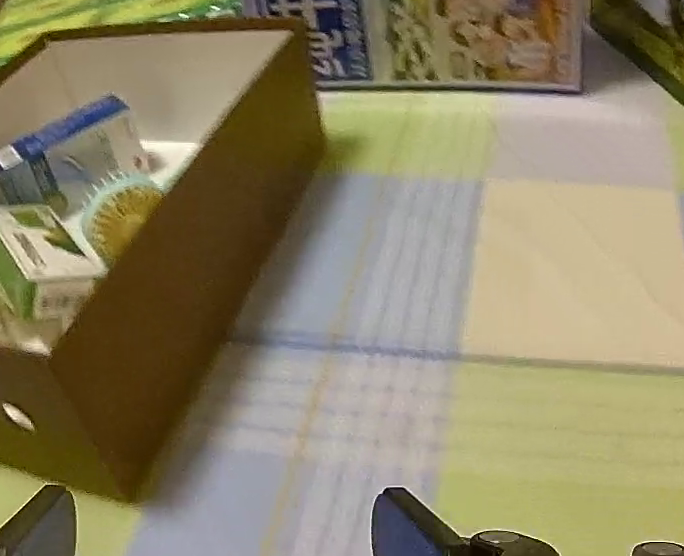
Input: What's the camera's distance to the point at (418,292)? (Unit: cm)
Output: 47.7 centimeters.
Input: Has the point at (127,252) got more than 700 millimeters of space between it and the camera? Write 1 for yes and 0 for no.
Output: 0
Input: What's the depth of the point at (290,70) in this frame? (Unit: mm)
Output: 519 millimeters.
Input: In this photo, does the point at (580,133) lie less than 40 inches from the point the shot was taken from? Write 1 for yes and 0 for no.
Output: 1
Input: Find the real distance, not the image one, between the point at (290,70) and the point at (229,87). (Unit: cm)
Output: 9.2 centimeters.
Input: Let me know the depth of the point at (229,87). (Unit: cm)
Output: 59.3 centimeters.
